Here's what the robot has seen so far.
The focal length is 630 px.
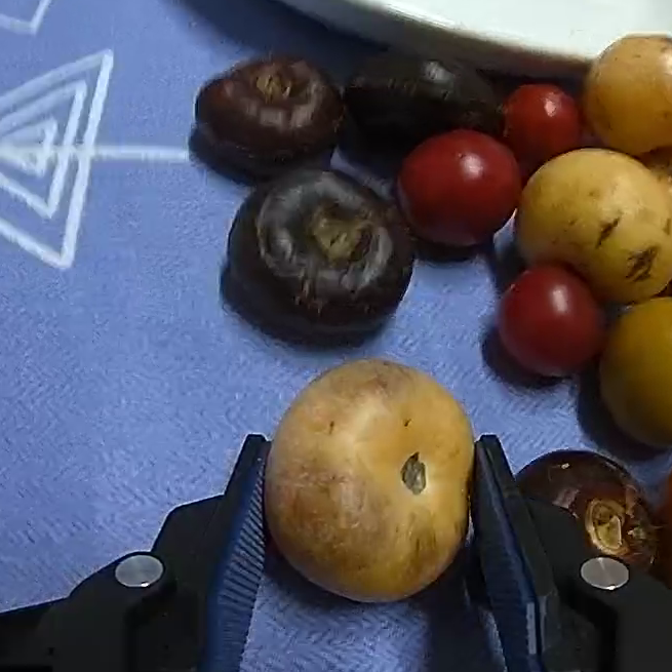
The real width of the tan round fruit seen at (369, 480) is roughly 1.4 in.
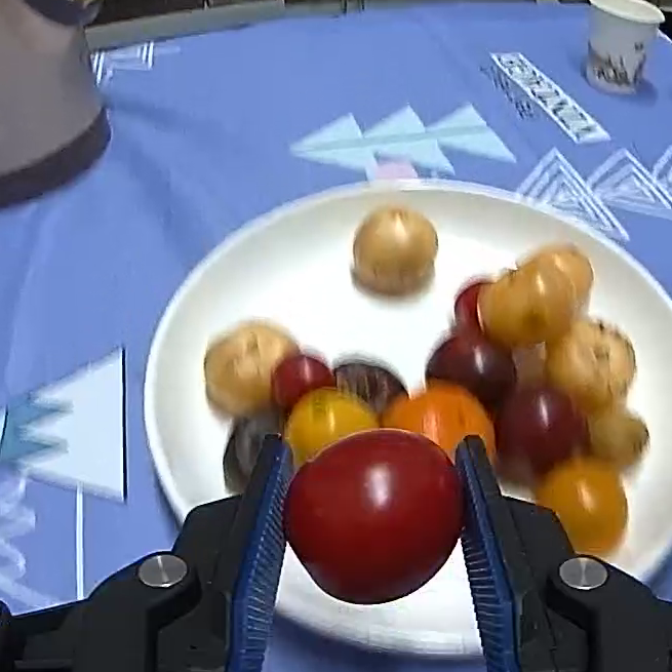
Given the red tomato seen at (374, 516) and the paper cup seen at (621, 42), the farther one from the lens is the paper cup.
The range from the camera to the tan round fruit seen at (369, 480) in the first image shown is 3.9 in.
